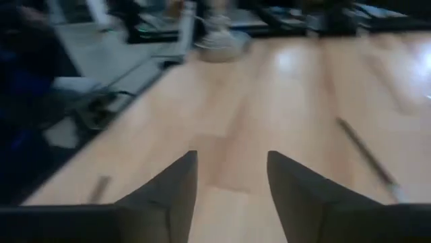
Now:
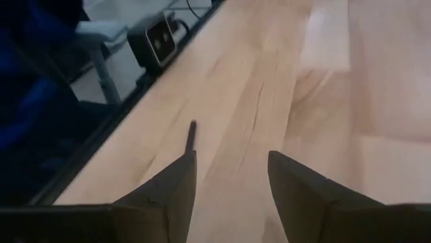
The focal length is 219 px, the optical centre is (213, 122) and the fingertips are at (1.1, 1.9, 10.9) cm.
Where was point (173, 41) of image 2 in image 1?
[107, 110]
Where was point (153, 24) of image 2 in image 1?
[92, 101]
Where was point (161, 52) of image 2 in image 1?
[96, 119]
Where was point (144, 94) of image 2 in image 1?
[79, 151]
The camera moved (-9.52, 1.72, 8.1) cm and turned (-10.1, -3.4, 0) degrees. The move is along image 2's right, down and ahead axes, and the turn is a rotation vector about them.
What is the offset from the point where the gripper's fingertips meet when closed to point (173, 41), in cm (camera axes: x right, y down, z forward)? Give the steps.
Same point in image 1: (107, 110)
Lens distortion: small
With the camera's turn undone = (107, 110) rotated by (10.1, 3.4, 0) degrees = (120, 71)
Disparity in x = 120 - 173 = -53 px
Pixels from centre = 120 - 213 = -93 px
Depth = (focal length * move right - pixels from centre * move ahead) / disparity = (219 * (-9.52) - (-93) * 8.1) / (-53) = (-2084.88 - (-753.3)) / (-53) = -1331.58 / (-53) = 25.1 cm
Right of the camera ≈ -4.7 cm
Down from the camera ≈ -9.4 cm
From the fingertips = (right, down, depth) - fingertips = (-4.7, -9.4, 25.1) - (1.1, 1.9, 10.9) = (-5.8, -11.3, 14.2) cm
Between the fingers? no
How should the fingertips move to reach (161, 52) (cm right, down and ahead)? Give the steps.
Same point in image 1: (96, 119)
Lens distortion: small
With the camera's turn undone = (96, 119) rotated by (10.1, 3.4, 0) degrees = (110, 81)
Disparity in x = 110 - 161 = -51 px
Pixels from centre = 110 - 213 = -103 px
Depth = (focal length * move right - pixels from centre * move ahead) / disparity = (219 * (-9.52) - (-103) * 8.1) / (-51) = (-2084.88 - (-834.3)) / (-51) = -1250.58 / (-51) = 24.5 cm
Right of the camera = (x - centre x) * depth / focal length = (161 - 213) * 24.5 / 219 = -5.8 cm
Down from the camera = (y - centre y) * depth / focal length = (52 - 122) * 24.5 / 219 = -7.8 cm
From the fingertips = (right, down, depth) - fingertips = (-5.8, -7.8, 24.5) - (1.1, 1.9, 10.9) = (-6.9, -9.7, 13.6) cm
Between the fingers? no
